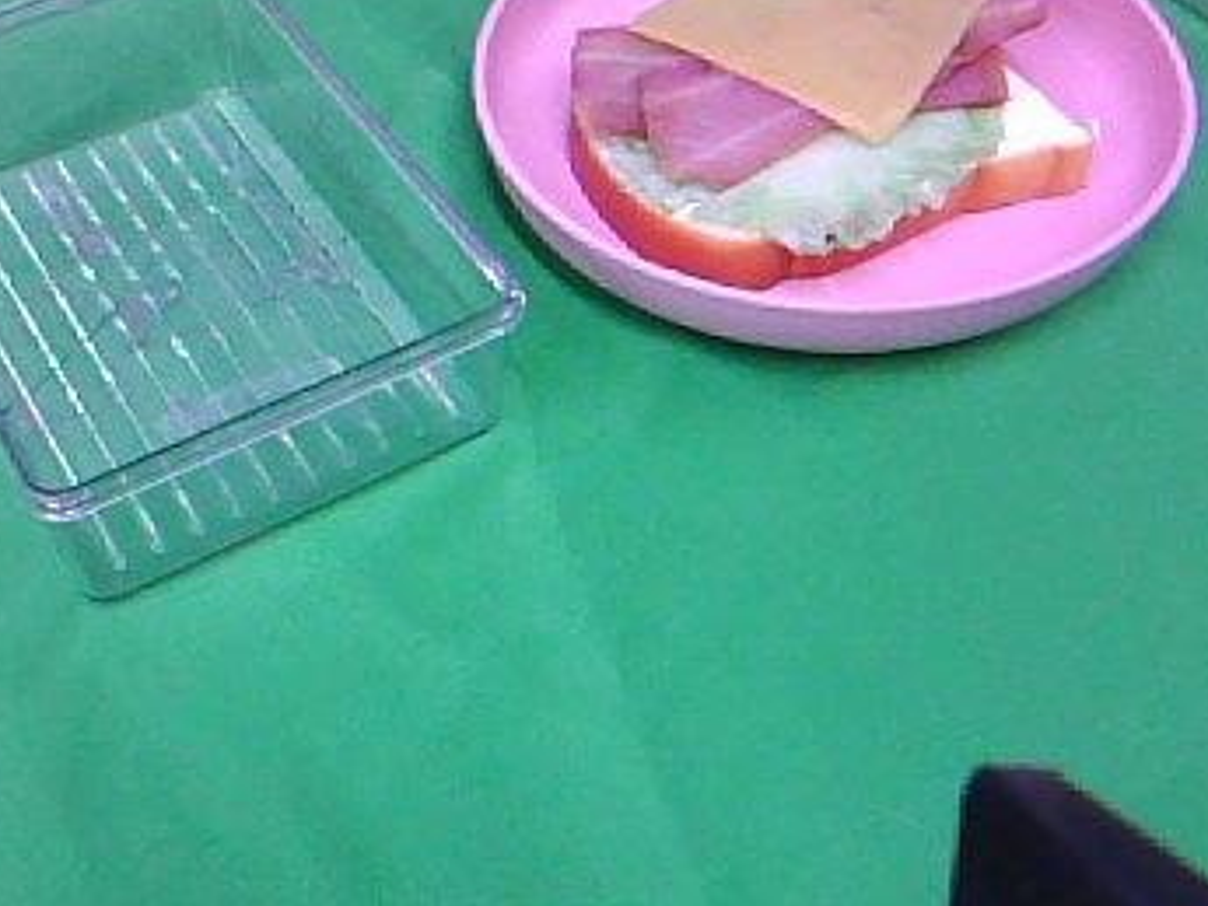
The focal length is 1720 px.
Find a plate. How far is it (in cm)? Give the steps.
Pixel: (1104, 50)
Edge pixels: (477, 110), (1195, 110)
Size in the image = 1195 - 477 = 718 px
Real size ≈ 20.8 cm
Distance from the camera = focal length · real size / size in the image = 1720 · 20.8 / 718 = 49.8 cm
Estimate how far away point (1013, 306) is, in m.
0.465
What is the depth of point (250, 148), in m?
0.548
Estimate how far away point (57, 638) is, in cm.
43.0
